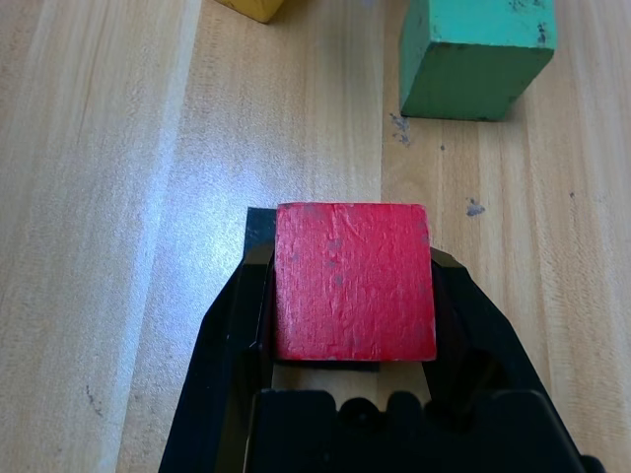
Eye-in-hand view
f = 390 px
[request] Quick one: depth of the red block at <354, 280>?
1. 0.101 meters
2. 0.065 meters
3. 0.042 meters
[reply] 1
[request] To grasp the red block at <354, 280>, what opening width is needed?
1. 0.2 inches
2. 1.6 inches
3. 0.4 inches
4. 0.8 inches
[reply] 2
